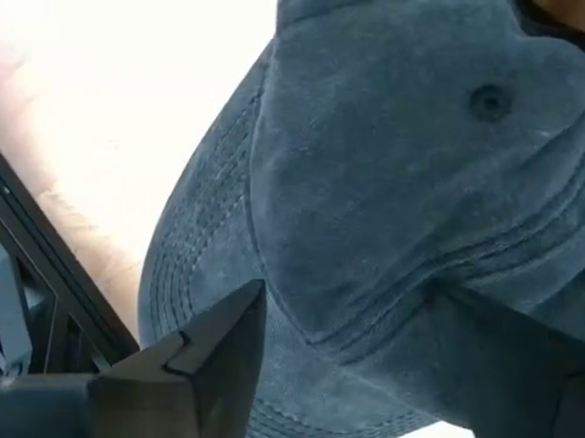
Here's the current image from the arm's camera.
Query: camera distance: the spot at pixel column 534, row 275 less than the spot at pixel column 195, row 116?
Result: yes
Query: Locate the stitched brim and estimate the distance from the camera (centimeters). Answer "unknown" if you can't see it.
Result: column 198, row 254, 12.4 cm
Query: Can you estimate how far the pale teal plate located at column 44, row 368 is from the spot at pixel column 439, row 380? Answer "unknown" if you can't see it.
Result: unknown
